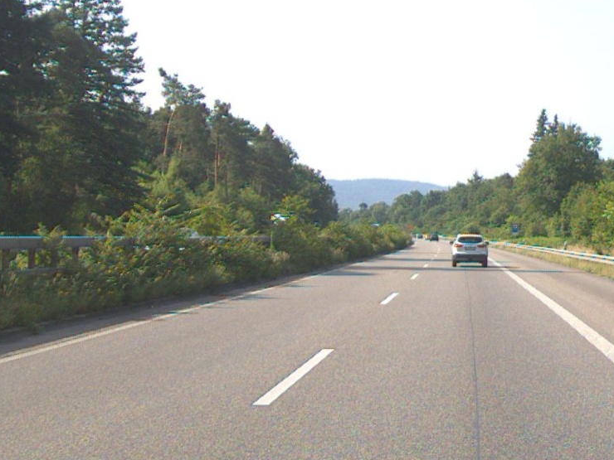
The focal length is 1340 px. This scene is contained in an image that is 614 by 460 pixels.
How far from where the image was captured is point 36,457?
31.9 feet

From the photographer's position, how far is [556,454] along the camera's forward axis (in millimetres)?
9523

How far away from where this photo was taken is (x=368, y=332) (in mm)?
21571

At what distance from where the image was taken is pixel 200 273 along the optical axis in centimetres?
3374

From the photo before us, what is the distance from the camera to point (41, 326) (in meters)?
20.9

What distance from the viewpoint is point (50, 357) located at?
1760 centimetres

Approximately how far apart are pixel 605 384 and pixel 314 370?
342cm

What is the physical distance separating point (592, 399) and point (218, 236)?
96.1 ft

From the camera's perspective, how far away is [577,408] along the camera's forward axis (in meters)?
12.1

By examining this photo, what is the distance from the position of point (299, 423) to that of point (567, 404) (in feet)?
8.68

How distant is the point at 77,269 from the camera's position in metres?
24.6

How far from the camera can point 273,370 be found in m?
15.7

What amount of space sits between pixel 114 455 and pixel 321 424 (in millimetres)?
2024

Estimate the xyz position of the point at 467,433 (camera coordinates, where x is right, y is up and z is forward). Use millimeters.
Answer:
(1271, -1541, 10594)

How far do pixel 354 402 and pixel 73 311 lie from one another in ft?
36.7

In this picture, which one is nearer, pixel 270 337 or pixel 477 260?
pixel 270 337

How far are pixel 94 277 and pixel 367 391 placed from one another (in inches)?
469

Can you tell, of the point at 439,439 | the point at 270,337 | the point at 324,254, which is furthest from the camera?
the point at 324,254

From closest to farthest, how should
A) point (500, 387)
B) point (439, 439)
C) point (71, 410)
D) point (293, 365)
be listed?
point (439, 439) < point (71, 410) < point (500, 387) < point (293, 365)

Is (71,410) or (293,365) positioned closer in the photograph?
(71,410)

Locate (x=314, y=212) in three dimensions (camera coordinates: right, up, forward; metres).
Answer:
(0.35, 0.75, 61.65)

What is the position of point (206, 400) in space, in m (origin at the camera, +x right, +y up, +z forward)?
(-0.93, -1.53, 12.89)

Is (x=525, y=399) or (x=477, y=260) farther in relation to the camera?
(x=477, y=260)
